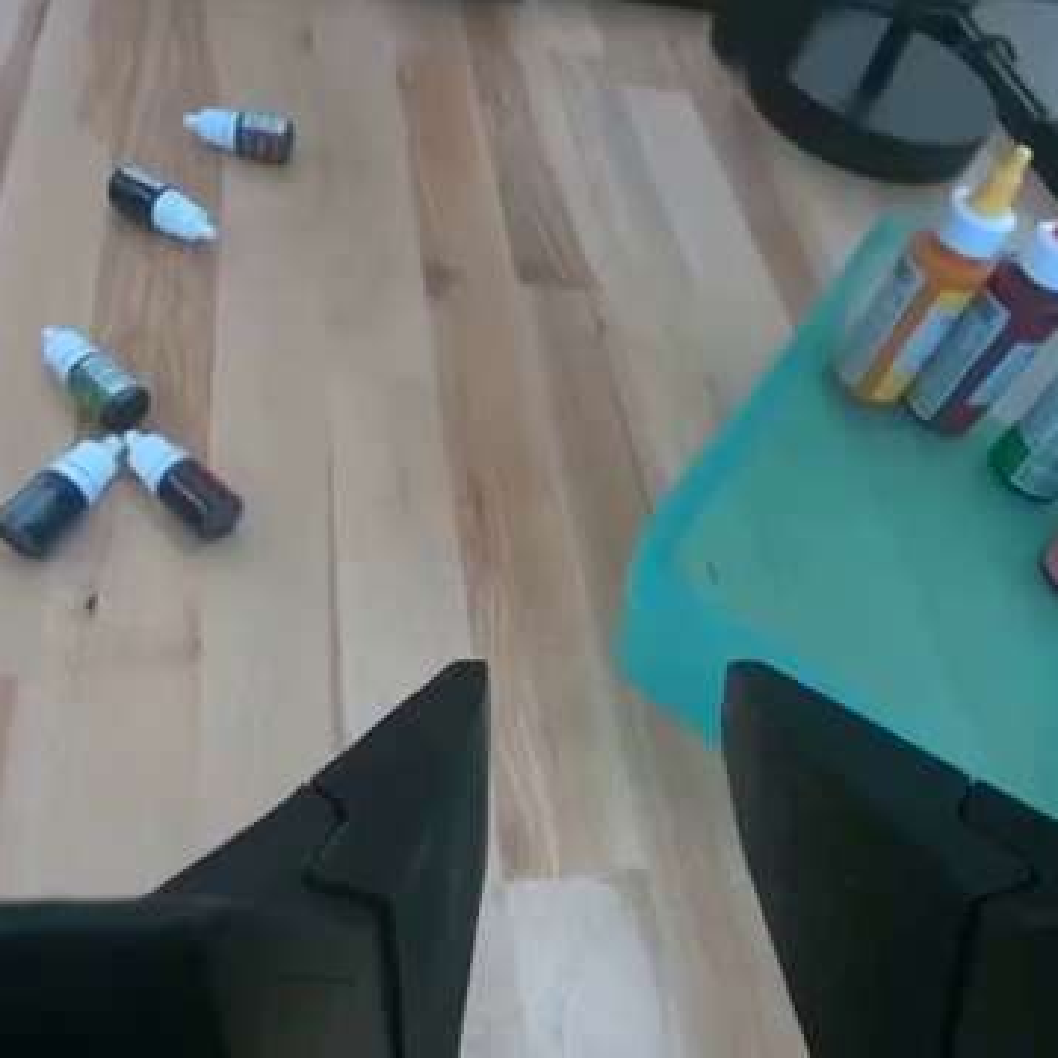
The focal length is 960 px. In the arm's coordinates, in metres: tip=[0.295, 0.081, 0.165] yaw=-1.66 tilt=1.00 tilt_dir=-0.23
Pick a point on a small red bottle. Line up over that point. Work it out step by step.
Small red bottle: pixel (1018, 314)
Going straight down, the gripper lands at: (411, 995)
Offset right in the image ≈ 0.216 m
Offset up in the image ≈ 0.242 m
Image right, in the arm's axes = (cos(yaw), sin(yaw)) = (cos(-1.66), sin(-1.66)) = (-0.089, -0.996)
Image up, in the arm's axes = (-sin(yaw), cos(yaw)) = (0.996, -0.089)
Move = offset right × image right + offset up × image up = 0.216 × (-0.089, -0.996) + 0.242 × (0.996, -0.089) = (0.222, -0.237) m
Target = tip + move = (0.295, 0.081) + (0.222, -0.237) = (0.517, -0.156) m
Distance to move = √(0.222² + (-0.237)²) = 0.325 m
Already lined up (within 0.02 m)? 0.325 ≥ 0.02, so no
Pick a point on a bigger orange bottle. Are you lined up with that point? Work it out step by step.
Bigger orange bottle: pixel (938, 276)
Going straight down, the gripper lands at: (411, 995)
Offset right in the image ≈ 0.183 m
Offset up in the image ≈ 0.254 m
Image right, in the arm's axes = (cos(yaw), sin(yaw)) = (cos(-1.66), sin(-1.66)) = (-0.089, -0.996)
Image up, in the arm's axes = (-sin(yaw), cos(yaw)) = (0.996, -0.089)
Move = offset right × image right + offset up × image up = 0.183 × (-0.089, -0.996) + 0.254 × (0.996, -0.089) = (0.237, -0.205) m
Target = tip + move = (0.295, 0.081) + (0.237, -0.205) = (0.532, -0.124) m
Distance to move = √(0.237² + (-0.205)²) = 0.313 m
Lined up (within 0.02 m)? 0.313 ≥ 0.02, so no
